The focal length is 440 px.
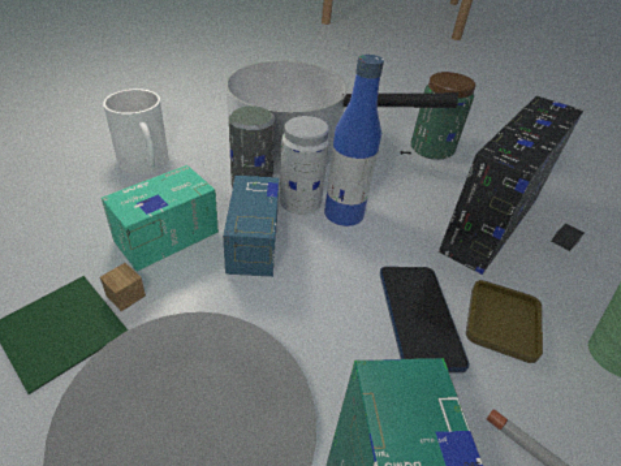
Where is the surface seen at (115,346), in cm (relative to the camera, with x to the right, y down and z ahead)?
(-20.2, 11.7, 44.4)

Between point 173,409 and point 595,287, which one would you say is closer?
point 173,409

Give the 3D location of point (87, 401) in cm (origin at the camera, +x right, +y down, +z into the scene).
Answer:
(-21.1, 15.9, 40.5)

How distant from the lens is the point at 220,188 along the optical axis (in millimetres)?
688

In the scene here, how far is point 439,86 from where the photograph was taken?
718mm

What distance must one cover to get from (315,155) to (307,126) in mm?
40

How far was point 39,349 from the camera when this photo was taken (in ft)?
1.477

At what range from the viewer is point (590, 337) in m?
0.531

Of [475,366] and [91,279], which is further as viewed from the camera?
[91,279]

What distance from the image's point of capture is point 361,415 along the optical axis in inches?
10.73

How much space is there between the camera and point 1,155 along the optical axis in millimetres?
705

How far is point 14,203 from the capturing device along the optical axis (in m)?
0.619

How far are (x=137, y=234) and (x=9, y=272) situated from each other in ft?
0.577

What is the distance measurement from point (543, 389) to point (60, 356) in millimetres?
503

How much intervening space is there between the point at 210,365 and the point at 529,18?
5.095 ft

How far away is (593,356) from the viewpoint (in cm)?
51.7
